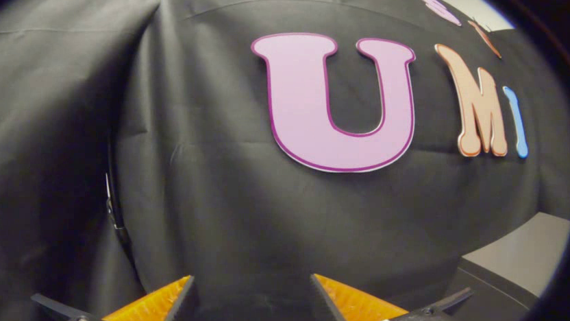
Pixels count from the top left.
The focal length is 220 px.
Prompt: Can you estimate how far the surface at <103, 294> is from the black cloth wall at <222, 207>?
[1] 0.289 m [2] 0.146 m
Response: 1

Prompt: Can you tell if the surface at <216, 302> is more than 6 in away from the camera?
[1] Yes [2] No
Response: 1

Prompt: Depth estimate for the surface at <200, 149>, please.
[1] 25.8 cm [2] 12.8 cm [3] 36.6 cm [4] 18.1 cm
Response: 3

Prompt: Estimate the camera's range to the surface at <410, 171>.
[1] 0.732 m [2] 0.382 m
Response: 2

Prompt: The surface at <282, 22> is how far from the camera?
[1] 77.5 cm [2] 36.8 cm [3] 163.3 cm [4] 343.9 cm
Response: 2

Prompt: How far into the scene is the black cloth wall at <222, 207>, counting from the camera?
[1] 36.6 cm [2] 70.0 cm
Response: 1

